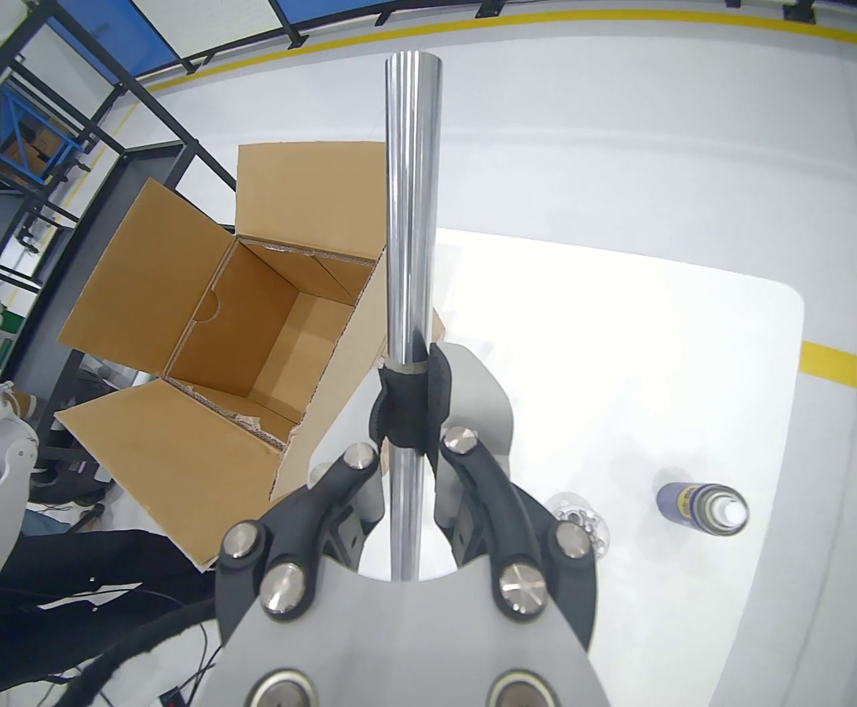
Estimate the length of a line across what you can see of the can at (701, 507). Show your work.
Real size ≈ 3.9 cm
Opposite edges: (701, 531), (703, 483)
Apparent size = √((703 - 701)² + (531 - 483)²) = 48 px
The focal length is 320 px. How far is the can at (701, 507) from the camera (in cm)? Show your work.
Distance from the camera = focal length · real size / apparent size = 320 · 3.9 / 48 = 26.0 cm
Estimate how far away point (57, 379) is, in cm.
65.1
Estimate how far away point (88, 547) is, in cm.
78.2
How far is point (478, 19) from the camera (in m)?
1.704
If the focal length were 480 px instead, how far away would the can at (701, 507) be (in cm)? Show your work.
Distance from the camera = focal length · real size / apparent size = 480 · 3.9 / 48 = 39.0 cm
